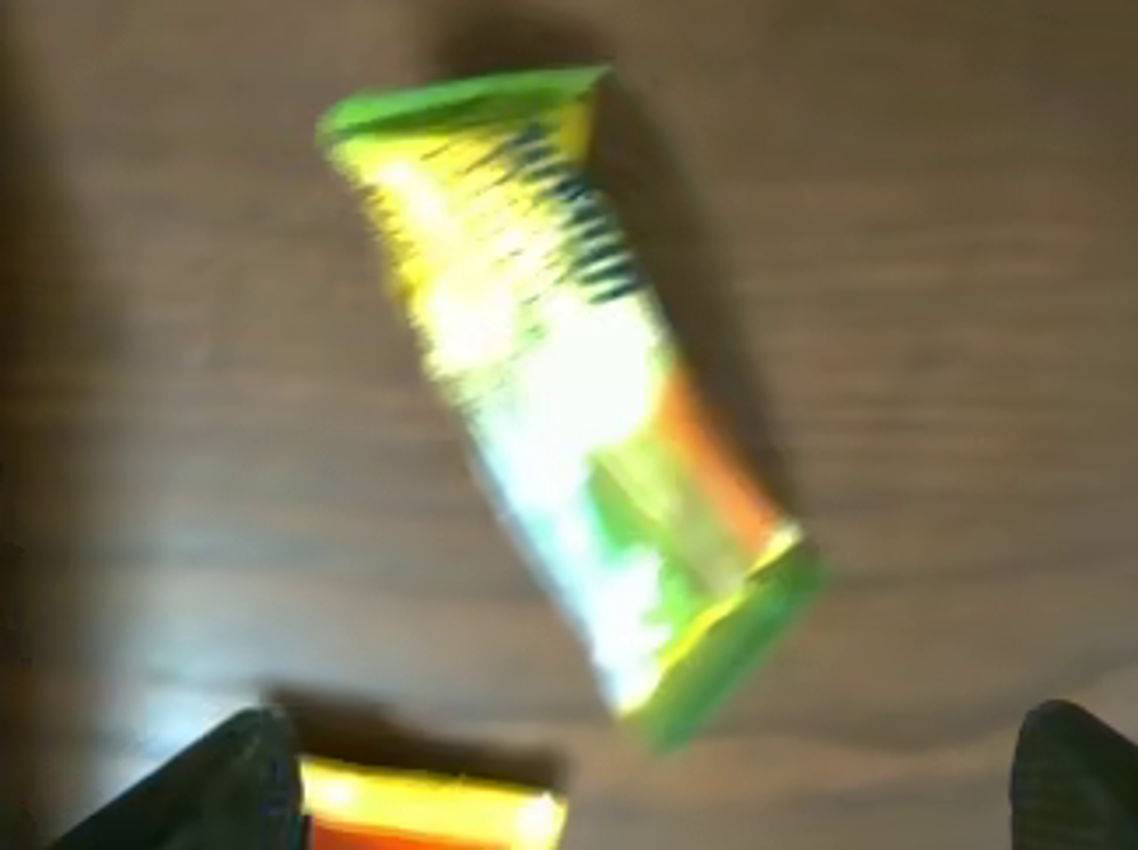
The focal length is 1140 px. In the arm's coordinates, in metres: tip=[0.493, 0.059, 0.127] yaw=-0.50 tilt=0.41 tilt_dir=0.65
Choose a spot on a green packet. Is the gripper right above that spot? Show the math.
Green packet: pixel (569, 383)
Where the gripper would land: (523, 511)
Error right in the image ≈ 0.005 m
Error up in the image ≈ 0.029 m
Image right, in the arm's axes = (cos(yaw), sin(yaw)) = (cos(-0.50), sin(-0.50)) = (0.878, -0.479)
Image up, in the arm's axes = (-sin(yaw), cos(yaw)) = (0.479, 0.878)
Move = error right · image right + error up · image up = 0.005 · (0.878, -0.479) + 0.029 · (0.479, 0.878) = (0.018, 0.023) m
Target = tip + move = (0.493, 0.059) + (0.018, 0.023) = (0.511, 0.082) m
Length of the move = √(0.018² + 0.023²) = 0.029 m
Lined up (within 0.02 m)? 0.029 ≥ 0.02, so no
